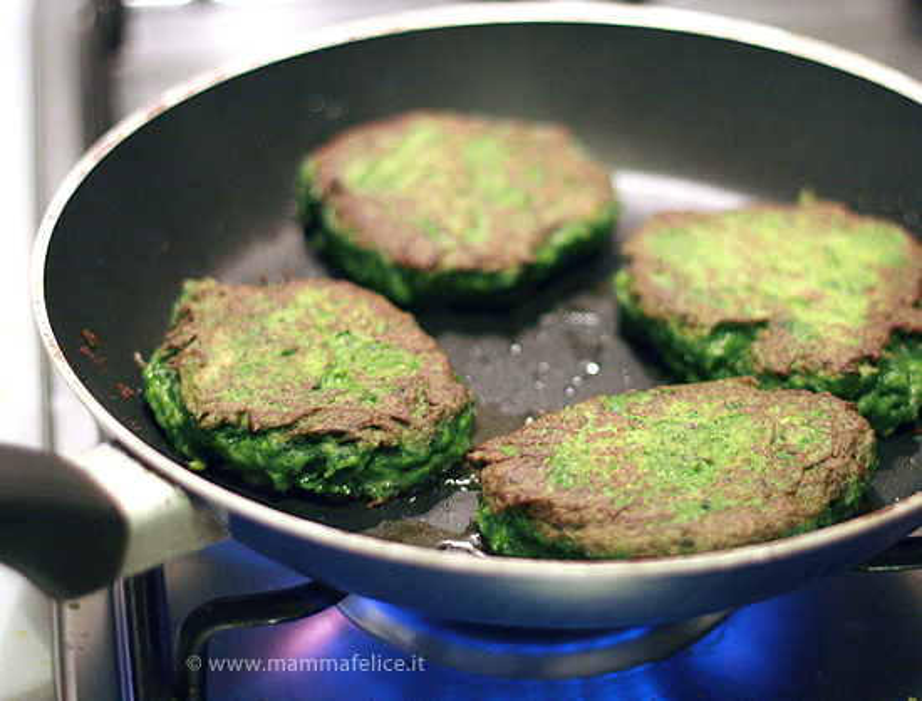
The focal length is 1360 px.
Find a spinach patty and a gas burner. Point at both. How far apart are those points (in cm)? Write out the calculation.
Spinach patty: at (674, 473), depth ≈ 34.6 cm
Gas burner: at (523, 643), depth ≈ 34.7 cm
Offset in the image plane ≈ 5.8 cm
Depth offset = 34.7 - 34.6 = 0.1 cm
Straight-line distance = sqrt(offset in the image plane^2 + depth offset^2) = sqrt(5.8^2 + 0.1^2) = 5.8 cm
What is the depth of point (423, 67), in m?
0.48
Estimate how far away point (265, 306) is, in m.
0.40
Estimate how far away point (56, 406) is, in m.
0.41
